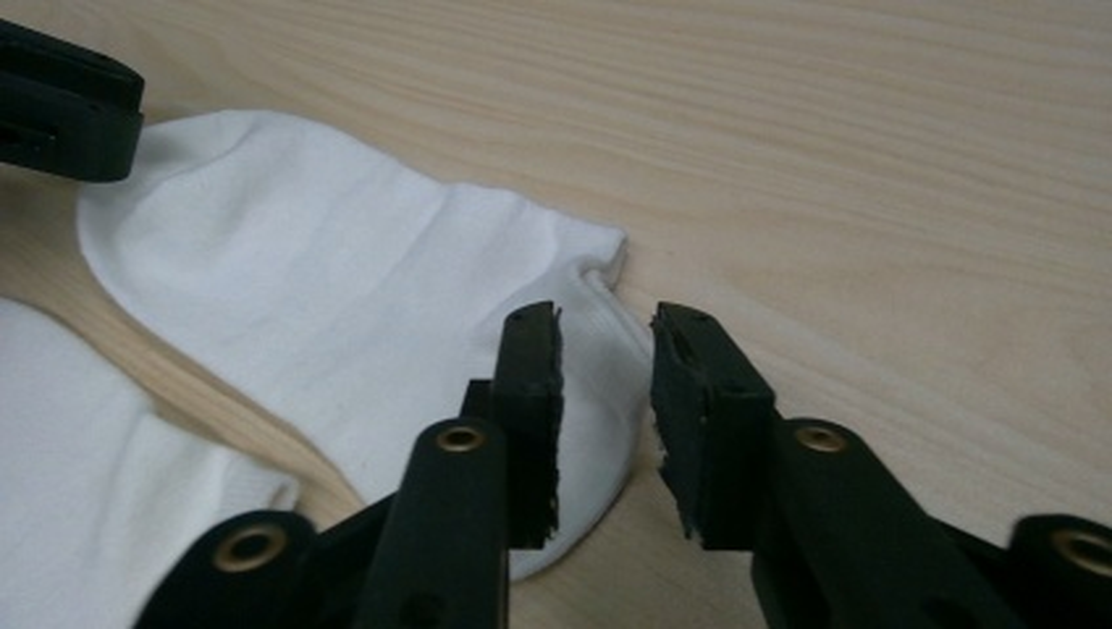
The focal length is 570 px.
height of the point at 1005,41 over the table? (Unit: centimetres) 0.0 centimeters
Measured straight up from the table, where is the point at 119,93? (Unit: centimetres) 2.4 centimeters
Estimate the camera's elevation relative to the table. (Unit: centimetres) 12.5 centimeters
